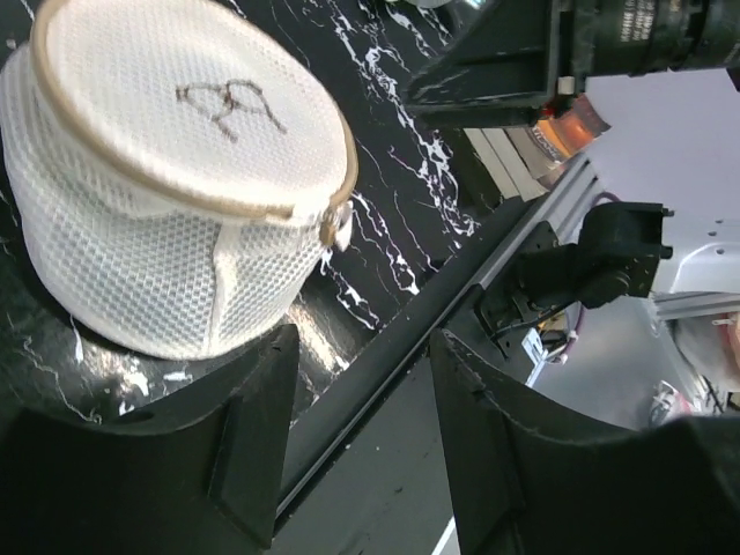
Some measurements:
The lid is located 156 millimeters from the end effector's fingertips.
The left/right displacement of the laundry bag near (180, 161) relative to the tool tip is 80 millimeters left.
